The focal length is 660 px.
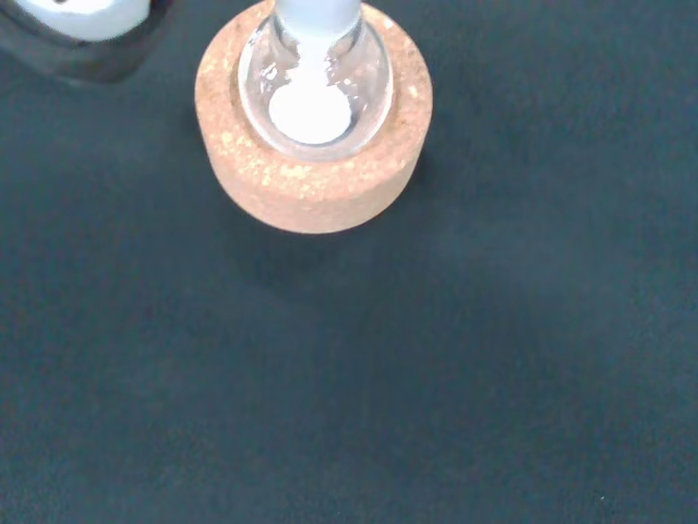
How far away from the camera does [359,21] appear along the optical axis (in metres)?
0.199

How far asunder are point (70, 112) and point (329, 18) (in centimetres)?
11.2

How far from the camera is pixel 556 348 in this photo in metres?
0.230

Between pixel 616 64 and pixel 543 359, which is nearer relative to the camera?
pixel 543 359

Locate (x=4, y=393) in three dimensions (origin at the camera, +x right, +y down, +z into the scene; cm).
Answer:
(-10.9, 4.1, 21.1)

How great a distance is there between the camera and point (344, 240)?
0.237 metres

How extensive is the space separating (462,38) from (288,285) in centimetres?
12.4

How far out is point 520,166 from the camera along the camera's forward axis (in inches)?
9.91

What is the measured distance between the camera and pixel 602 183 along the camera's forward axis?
0.252 metres

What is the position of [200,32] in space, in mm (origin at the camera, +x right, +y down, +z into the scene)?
(-59, -89, 259)

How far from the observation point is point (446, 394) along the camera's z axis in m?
0.222

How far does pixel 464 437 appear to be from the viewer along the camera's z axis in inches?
8.59

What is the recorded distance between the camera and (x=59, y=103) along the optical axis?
245mm

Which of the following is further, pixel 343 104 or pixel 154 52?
pixel 154 52

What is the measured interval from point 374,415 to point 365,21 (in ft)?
0.425

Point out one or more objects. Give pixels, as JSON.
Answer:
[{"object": "clear round-bottom flask", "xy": [314, 82]}]

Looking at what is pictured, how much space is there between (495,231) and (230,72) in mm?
108

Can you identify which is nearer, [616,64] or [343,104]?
[343,104]
